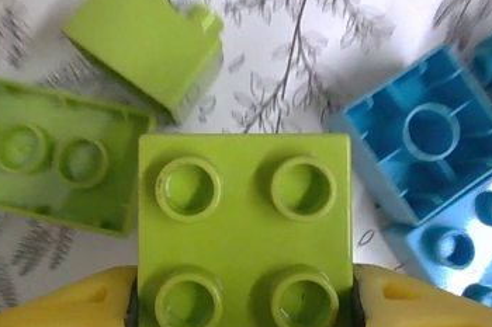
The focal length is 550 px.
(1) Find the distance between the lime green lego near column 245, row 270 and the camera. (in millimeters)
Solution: 79 millimeters
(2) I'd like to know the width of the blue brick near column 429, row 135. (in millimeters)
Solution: 37 millimeters
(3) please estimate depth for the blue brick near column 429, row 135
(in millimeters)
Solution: 134 millimeters
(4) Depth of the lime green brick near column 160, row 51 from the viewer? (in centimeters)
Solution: 12.1 centimeters
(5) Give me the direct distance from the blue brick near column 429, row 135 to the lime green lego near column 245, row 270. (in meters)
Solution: 0.074 meters
